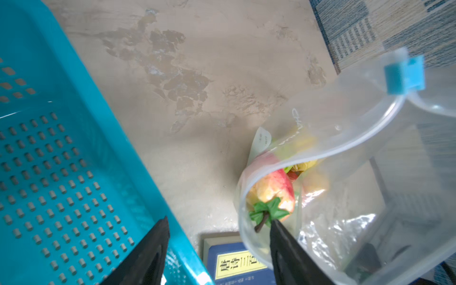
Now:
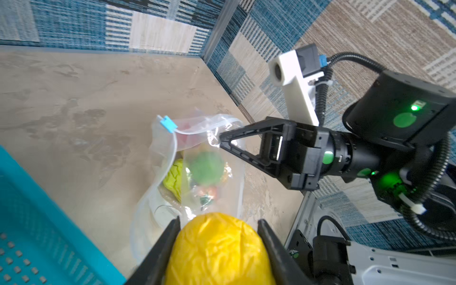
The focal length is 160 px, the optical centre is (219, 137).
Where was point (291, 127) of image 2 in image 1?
moved
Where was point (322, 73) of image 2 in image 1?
moved
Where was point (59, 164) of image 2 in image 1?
[134, 94]
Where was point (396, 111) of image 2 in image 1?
moved
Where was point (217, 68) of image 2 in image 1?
[319, 3]
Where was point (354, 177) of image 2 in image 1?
moved
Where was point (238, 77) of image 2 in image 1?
[350, 21]
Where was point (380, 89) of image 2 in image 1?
moved
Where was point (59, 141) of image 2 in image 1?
[135, 64]
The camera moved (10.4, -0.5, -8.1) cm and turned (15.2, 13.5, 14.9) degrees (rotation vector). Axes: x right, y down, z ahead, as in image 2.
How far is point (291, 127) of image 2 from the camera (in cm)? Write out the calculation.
Same point in image 1: it moved, so can't triangulate
Depth ~ 18.3 cm
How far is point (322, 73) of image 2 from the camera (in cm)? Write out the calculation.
Same point in image 1: it moved, so can't triangulate
Depth ~ 18.6 cm
